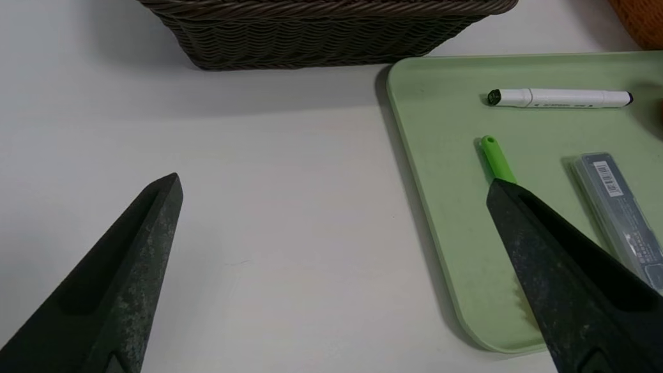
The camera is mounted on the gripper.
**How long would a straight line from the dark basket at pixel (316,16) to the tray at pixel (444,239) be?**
19.1 centimetres.

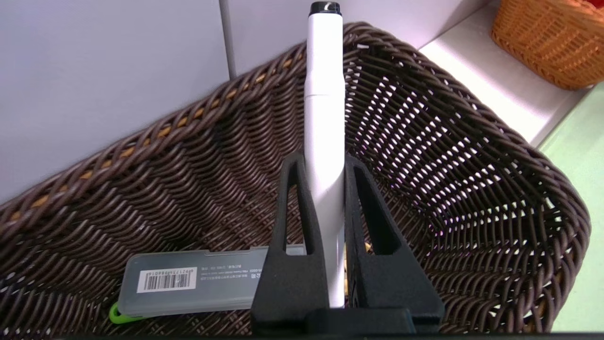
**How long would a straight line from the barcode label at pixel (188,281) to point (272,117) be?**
11.9 centimetres.

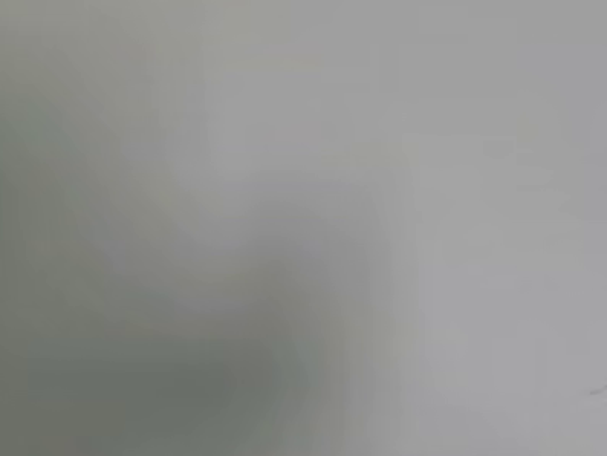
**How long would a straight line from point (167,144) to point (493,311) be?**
10.5 centimetres.

